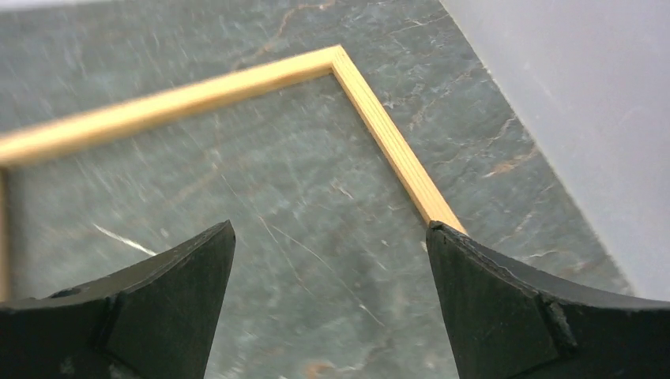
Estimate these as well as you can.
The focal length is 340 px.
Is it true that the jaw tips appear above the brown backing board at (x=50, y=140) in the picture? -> No.
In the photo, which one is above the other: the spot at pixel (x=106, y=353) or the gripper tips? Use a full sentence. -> In the photo, the gripper tips are above the spot at pixel (x=106, y=353).
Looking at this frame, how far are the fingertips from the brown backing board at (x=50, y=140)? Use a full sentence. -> From the fingertips, the distance to the brown backing board comes to 28.1 centimetres.
